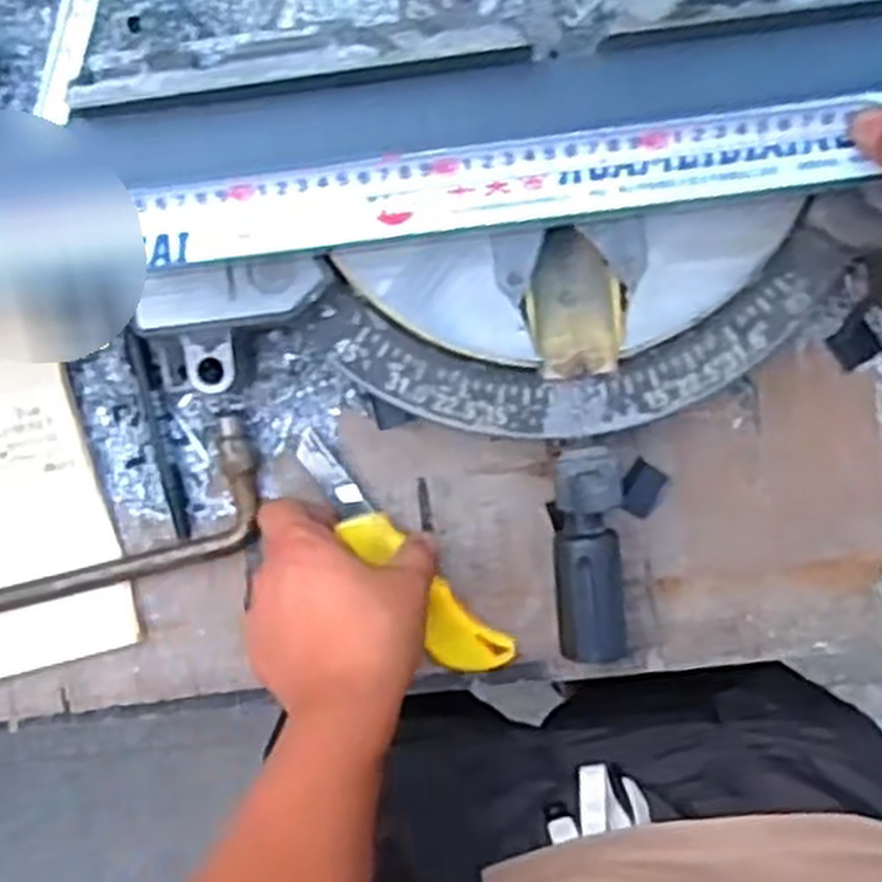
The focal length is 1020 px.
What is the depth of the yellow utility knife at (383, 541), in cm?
62.9
